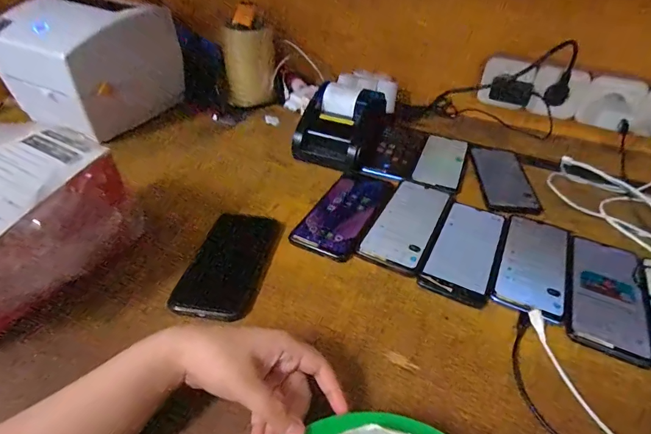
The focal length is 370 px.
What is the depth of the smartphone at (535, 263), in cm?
43.5
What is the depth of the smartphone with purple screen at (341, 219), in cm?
49.2
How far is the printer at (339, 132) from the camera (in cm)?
59.7
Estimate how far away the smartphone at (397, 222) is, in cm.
48.0
